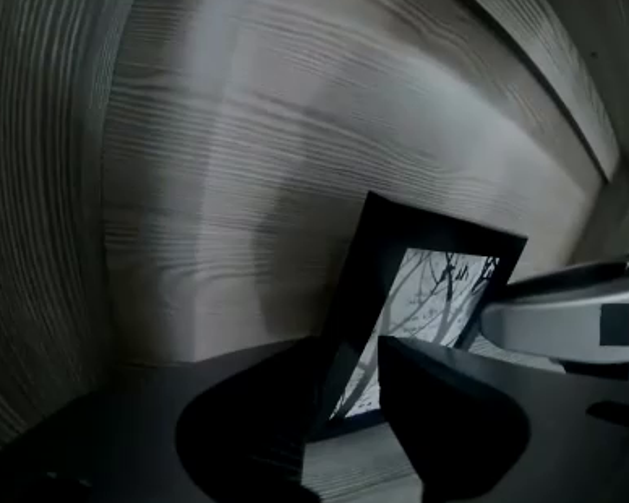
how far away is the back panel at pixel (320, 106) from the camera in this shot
About 0.107 meters.
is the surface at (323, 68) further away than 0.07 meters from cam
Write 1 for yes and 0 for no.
1
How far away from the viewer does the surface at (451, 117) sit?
About 0.124 meters.
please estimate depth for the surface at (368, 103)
About 0.111 meters.
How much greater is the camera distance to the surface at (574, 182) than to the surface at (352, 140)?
About 0.080 meters.
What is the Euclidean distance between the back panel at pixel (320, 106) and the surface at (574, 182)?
About 0.338 meters.
